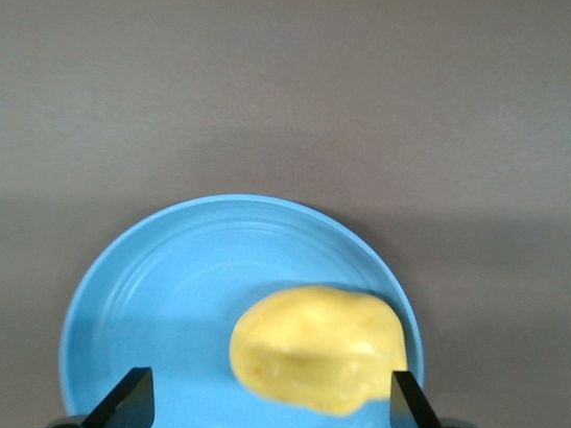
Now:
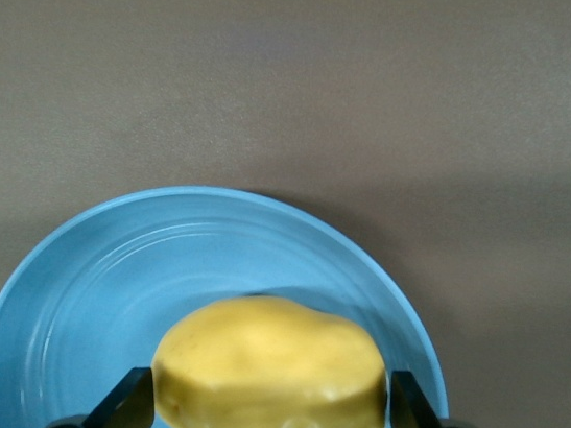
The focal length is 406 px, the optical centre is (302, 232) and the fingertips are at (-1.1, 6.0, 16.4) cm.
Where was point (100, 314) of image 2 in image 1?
[164, 284]
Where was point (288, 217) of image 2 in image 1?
[326, 226]
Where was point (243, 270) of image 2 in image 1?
[284, 262]
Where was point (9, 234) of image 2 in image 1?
[100, 212]
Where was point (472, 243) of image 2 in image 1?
[451, 262]
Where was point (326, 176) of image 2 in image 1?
[353, 200]
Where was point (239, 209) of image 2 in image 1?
[288, 216]
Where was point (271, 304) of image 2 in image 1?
[318, 290]
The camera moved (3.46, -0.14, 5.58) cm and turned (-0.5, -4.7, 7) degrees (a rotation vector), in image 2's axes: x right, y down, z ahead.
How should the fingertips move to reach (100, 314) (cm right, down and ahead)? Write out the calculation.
Match in image 1: (164, 284)
Lens distortion: small
With the camera's turn undone = (164, 284) rotated by (0.5, 4.7, -7) degrees = (207, 293)
Parallax in x = 207 − 100 = 107 px
Pixels from centre = 207 − 302 = -95 px
Depth = (focal length × move right − pixels from centre × move ahead) / parallax = (406 × 3.46 − (-95) × 5.58) / 107 = (1404.76 − (-530.1)) / 107 = 1934.86 / 107 = 18.1 cm
Right of the camera = (x − centre x) × depth / focal length = (100 − 302) × 18.1 / 406 = -9.0 cm
Down from the camera = (y − centre y) × depth / focal length = (314 − 232) × 18.1 / 406 = 3.7 cm
From the fingertips = (right, down, depth) − fingertips = (-9.0, 3.7, 18.1) − (-1.1, 6.0, 16.4) = (-7.9, -2.3, 1.7) cm
Between the fingers? no
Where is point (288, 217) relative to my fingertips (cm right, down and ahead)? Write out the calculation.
Match in image 1: (326, 226)
Lens distortion: small
With the camera's turn undone = (326, 226) rotated by (0.5, 4.7, -7) degrees = (358, 217)
Parallax in x = 358 − 288 = 70 px
Pixels from centre = 358 − 302 = 56 px
Depth = (focal length × move right − pixels from centre × move ahead) / parallax = (406 × 3.46 − 56 × 5.58) / 70 = (1404.76 − 312.48) / 70 = 1092.28 / 70 = 15.6 cm
Right of the camera = (x − centre x) × depth / focal length = (288 − 302) × 15.6 / 406 = -0.5 cm
Down from the camera = (y − centre y) × depth / focal length = (217 − 232) × 15.6 / 406 = -0.6 cm
From the fingertips = (right, down, depth) − fingertips = (-0.5, -0.6, 15.6) − (-1.1, 6.0, 16.4) = (0.6, -6.6, -0.8) cm
Between the fingers? no
